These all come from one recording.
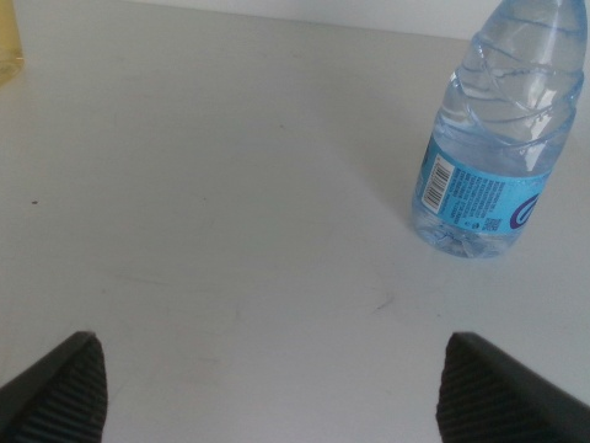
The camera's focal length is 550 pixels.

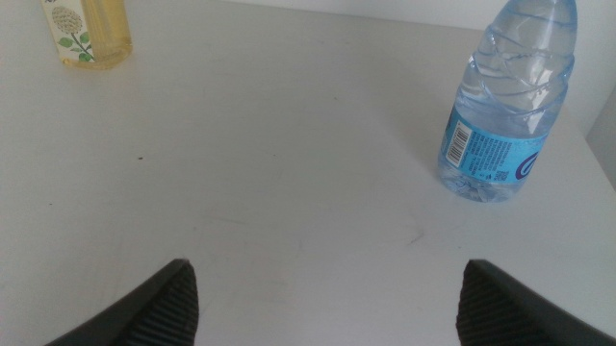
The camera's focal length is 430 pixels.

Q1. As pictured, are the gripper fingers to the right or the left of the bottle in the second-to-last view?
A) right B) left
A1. B

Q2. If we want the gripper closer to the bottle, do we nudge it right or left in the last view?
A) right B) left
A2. A

